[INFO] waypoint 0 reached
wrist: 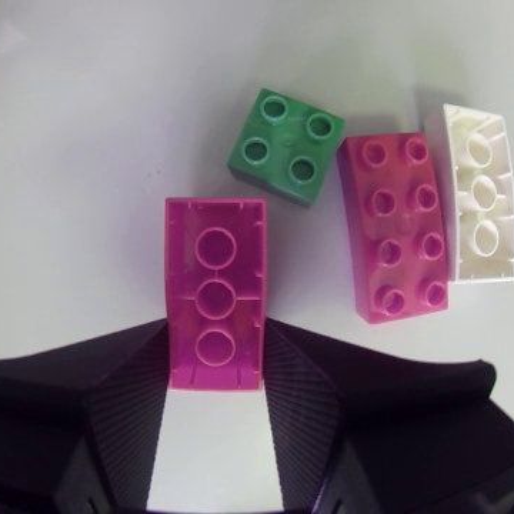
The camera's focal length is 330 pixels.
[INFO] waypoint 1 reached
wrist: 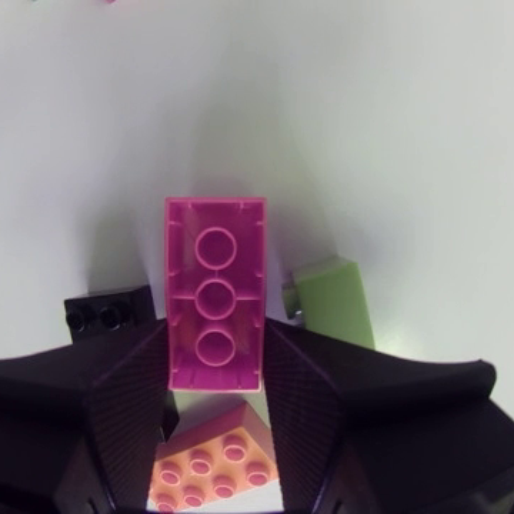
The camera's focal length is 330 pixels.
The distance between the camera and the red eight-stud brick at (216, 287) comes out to 103 mm.
